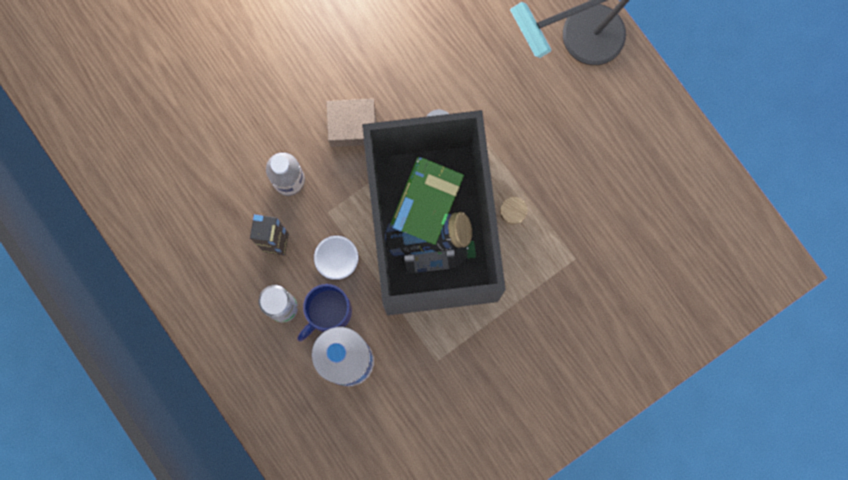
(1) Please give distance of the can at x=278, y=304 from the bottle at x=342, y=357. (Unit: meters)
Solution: 0.24m.
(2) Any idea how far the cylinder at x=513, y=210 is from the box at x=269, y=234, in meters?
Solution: 0.45m.
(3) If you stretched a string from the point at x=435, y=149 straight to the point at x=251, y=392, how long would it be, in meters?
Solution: 0.55m.
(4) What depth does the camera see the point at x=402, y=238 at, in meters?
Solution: 2.07m.
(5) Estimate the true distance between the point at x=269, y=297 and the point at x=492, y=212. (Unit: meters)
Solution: 0.40m.
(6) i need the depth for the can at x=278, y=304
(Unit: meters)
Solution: 2.04m.
